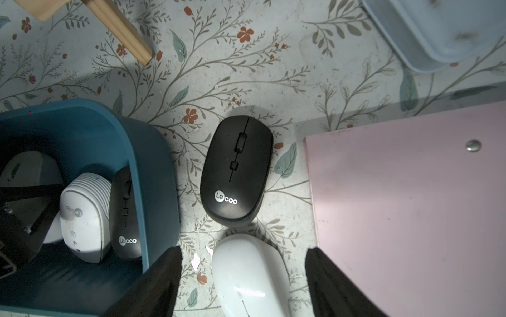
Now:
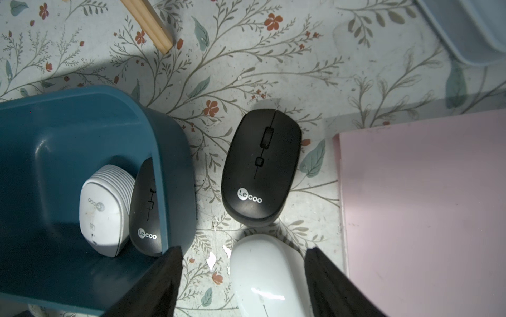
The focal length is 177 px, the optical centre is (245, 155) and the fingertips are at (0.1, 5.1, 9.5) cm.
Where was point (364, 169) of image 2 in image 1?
[331, 169]
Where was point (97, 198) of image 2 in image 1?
[74, 205]
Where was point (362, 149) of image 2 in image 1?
[327, 150]
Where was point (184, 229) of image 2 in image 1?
[165, 232]
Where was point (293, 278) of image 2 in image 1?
[270, 274]
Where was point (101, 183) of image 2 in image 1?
[78, 190]
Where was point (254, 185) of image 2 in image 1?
[230, 187]
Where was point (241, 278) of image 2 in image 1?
[222, 277]
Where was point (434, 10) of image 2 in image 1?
[384, 24]
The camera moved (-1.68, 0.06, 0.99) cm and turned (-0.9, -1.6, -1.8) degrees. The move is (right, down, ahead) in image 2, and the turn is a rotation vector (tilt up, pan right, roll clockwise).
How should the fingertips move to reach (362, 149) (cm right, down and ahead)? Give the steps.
Same point in image 1: (327, 150)
Lens distortion: small
Without the rotation = (327, 150) rotated by (0.9, 1.6, 1.8) degrees = (333, 150)
Parallax in x = 333 - 362 = -29 px
Pixels from centre = 333 - 245 = 88 px
Depth = (focal length × move right - pixels from centre × move ahead) / parallax = (177 × (-1.68) - 88 × 0.99) / (-29) = (-297.36 - 87.12) / (-29) = -384.48 / (-29) = 13.3 cm
Right of the camera = (x - centre x) × depth / focal length = (362 - 245) × 13.3 / 177 = 8.8 cm
Down from the camera = (y - centre y) × depth / focal length = (149 - 155) × 13.3 / 177 = -0.5 cm
From the fingertips = (right, down, depth) - fingertips = (8.8, -0.5, 13.3) - (0.1, 5.1, 9.5) = (8.7, -5.6, 3.8) cm
Between the fingers? no
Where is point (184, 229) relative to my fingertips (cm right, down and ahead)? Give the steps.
Same point in image 1: (165, 232)
Lens distortion: small
Without the rotation = (165, 232) rotated by (0.9, 1.6, 1.8) degrees = (169, 225)
Parallax in x = 169 - 184 = -15 px
Pixels from centre = 169 - 245 = -76 px
Depth = (focal length × move right - pixels from centre × move ahead) / parallax = (177 × (-1.68) - (-76) × 0.99) / (-15) = (-297.36 - (-75.24)) / (-15) = -222.12 / (-15) = 14.8 cm
Right of the camera ≈ -5.1 cm
Down from the camera ≈ 5.7 cm
From the fingertips = (right, down, depth) - fingertips = (-5.1, 5.7, 14.8) - (0.1, 5.1, 9.5) = (-5.2, 0.6, 5.3) cm
Between the fingers? no
